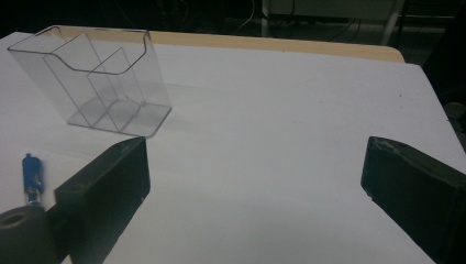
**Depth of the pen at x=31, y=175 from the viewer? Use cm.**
24.0 cm

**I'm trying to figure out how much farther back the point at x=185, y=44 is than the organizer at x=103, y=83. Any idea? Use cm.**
25.4 cm

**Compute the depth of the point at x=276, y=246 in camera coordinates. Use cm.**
18.5 cm

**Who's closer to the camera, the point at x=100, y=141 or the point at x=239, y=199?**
the point at x=239, y=199

